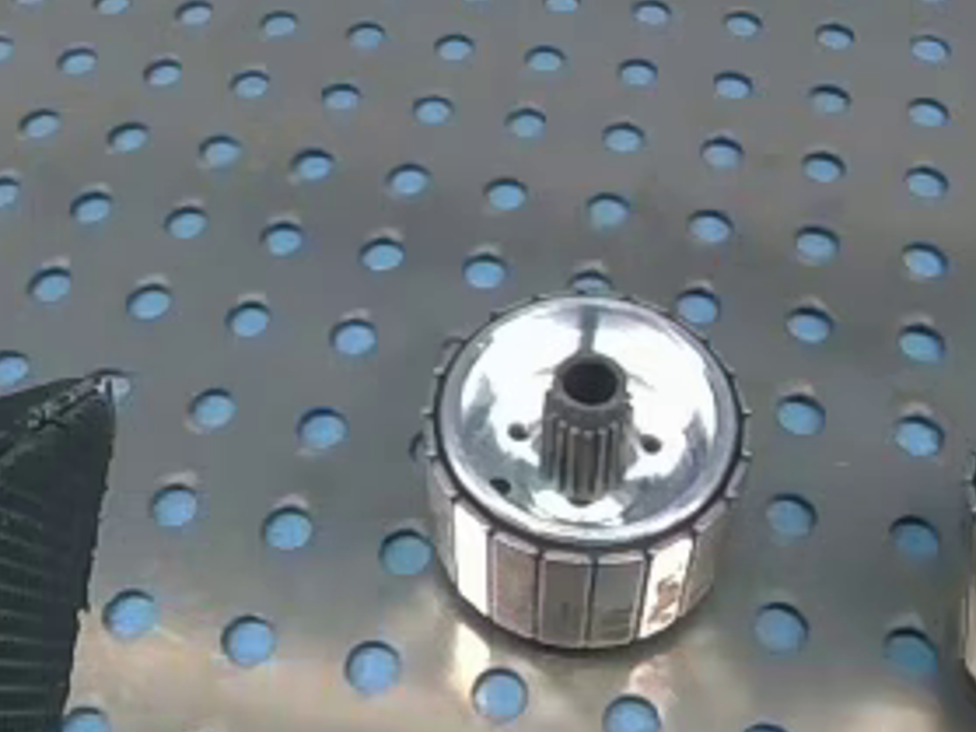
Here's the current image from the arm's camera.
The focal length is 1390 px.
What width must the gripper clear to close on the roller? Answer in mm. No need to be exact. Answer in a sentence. From the image, the width of the roller is estimated at 40 mm.
